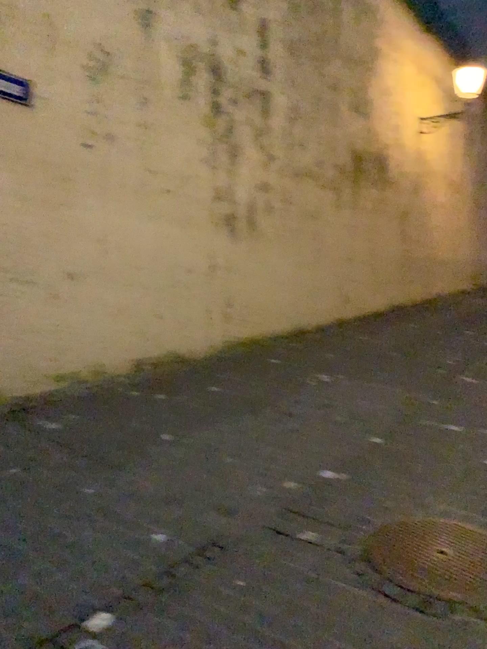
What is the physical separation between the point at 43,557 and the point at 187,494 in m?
0.92

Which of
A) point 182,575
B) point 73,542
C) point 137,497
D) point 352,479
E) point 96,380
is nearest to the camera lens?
point 182,575

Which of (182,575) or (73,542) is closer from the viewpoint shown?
(182,575)

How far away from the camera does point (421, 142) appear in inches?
160

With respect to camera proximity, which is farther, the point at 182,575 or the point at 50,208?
the point at 50,208

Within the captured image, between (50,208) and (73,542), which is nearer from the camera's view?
(73,542)

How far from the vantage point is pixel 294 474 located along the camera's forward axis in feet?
11.5

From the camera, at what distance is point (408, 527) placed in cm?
286

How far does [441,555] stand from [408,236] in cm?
212

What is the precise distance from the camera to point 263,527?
9.30ft

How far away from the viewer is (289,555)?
257cm

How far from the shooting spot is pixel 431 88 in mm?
4312

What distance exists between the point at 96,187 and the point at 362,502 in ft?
11.4

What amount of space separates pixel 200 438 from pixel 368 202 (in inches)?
92.5

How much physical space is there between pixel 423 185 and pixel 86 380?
130 inches

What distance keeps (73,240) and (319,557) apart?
342cm

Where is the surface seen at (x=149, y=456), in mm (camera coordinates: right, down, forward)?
(-626, 938, 3648)

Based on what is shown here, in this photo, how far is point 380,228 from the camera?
4316 mm

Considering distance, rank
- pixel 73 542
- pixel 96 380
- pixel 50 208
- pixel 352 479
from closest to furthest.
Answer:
pixel 73 542, pixel 352 479, pixel 50 208, pixel 96 380

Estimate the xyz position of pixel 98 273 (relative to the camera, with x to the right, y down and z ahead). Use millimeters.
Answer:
(-1311, -398, 4938)

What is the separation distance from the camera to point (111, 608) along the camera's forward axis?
212 cm

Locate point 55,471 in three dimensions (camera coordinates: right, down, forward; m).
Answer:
(-1.15, 0.95, 3.34)

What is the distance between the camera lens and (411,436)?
423 cm
